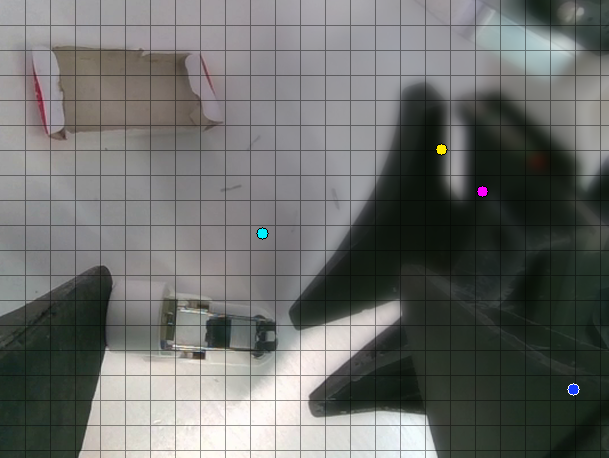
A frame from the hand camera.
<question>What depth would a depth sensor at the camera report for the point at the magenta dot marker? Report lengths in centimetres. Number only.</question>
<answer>17.7</answer>
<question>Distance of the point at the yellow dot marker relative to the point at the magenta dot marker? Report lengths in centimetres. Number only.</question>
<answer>2.6</answer>
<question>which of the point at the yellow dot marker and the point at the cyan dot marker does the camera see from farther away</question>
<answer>point at the cyan dot marker</answer>
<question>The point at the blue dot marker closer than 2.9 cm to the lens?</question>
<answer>no</answer>
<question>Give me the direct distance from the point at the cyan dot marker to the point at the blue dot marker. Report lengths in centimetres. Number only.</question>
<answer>18.8</answer>
